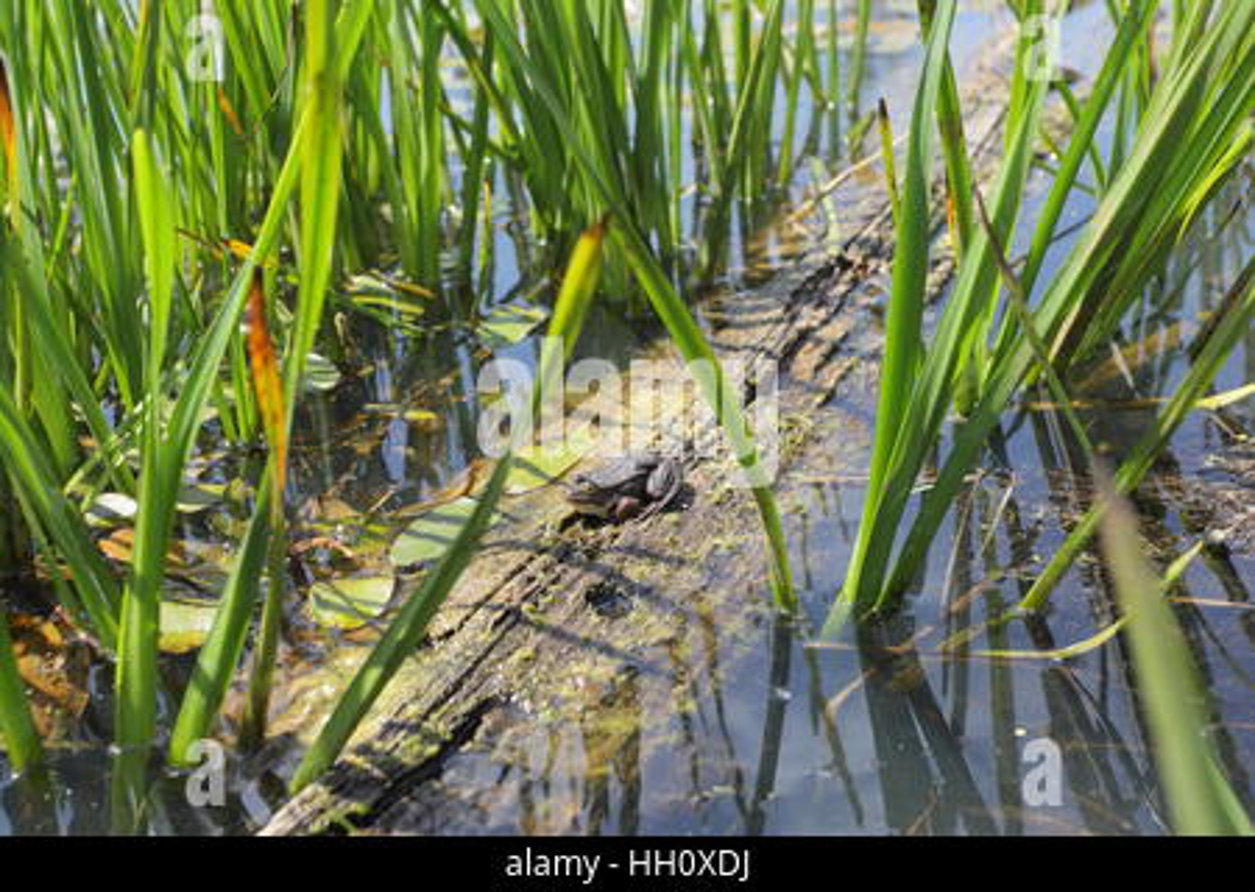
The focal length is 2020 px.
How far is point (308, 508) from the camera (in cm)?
140.4
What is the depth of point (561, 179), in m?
1.610
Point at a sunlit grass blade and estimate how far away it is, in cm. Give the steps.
Pixel: (464, 539)
Edge pixels: (297, 790), (603, 221)
Size in pixels = sqrt((603 - 297)^2 + (790 - 221)^2) = 646 px
True size ≈ 33.4 cm
Distance = focal length * true size / size in pixels = 2020 * 33.4 / 646 = 104.4 cm
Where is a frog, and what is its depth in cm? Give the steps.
Pixel: (628, 486)
Edge pixels: (567, 500), (681, 475)
Size in pixels = sqrt((681 - 567)^2 + (500 - 475)^2) = 117 px
True size ≈ 7.8 cm
Distance = focal length * true size / size in pixels = 2020 * 7.8 / 117 = 134.7 cm
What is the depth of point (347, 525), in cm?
137.7
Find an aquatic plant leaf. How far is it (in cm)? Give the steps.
Pixel: (269, 383)
Edge pixels: (255, 274), (280, 503)
Size in pixels = sqrt((280 - 255)^2 + (503 - 274)^2) = 230 px
True size ≈ 11.4 cm
Distance = focal length * true size / size in pixels = 2020 * 11.4 / 230 = 100.1 cm
